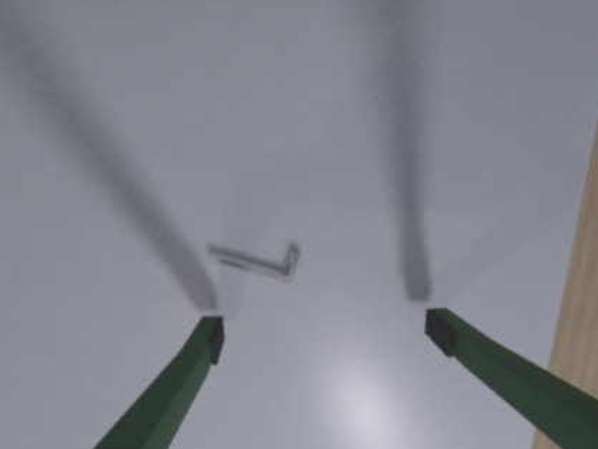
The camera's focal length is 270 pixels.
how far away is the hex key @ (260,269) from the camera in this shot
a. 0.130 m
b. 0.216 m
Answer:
a. 0.130 m
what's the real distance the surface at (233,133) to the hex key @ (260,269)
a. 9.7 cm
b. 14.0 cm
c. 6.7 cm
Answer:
c. 6.7 cm
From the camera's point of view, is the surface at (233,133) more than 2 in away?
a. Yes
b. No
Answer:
a. Yes
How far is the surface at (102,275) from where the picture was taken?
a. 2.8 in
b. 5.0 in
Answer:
b. 5.0 in
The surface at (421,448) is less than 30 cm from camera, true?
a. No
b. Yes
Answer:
b. Yes
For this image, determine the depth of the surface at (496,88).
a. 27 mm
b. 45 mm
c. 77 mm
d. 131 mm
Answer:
d. 131 mm
